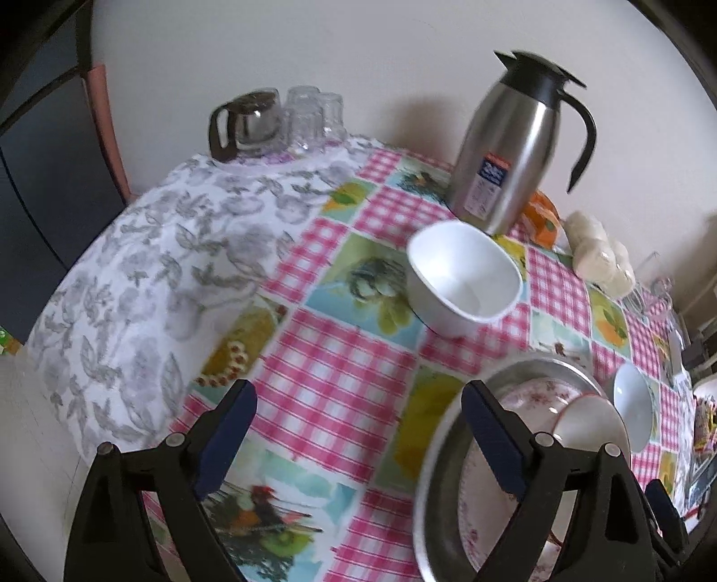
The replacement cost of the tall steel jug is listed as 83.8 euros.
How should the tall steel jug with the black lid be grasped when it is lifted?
By its black handle, keeping it upright

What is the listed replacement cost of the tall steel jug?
The listed replacement cost of the tall steel jug is 83.8 euros.

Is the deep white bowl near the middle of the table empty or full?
The deep white bowl is empty.

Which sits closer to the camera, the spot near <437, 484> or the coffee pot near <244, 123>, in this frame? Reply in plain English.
Between the spot near <437, 484> and the coffee pot near <244, 123>, the one closer to the camera is the spot near <437, 484>.

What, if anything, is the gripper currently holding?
Nothing

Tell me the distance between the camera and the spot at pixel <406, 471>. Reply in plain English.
The distance between the lens and the spot at pixel <406, 471> is 191mm.

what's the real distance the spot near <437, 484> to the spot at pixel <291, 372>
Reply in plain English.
Straight-line distance, the spot near <437, 484> to the spot at pixel <291, 372>: 147mm.

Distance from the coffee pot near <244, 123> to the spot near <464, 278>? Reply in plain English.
The direct distance between the spot near <464, 278> and the coffee pot near <244, 123> works out to 424mm.

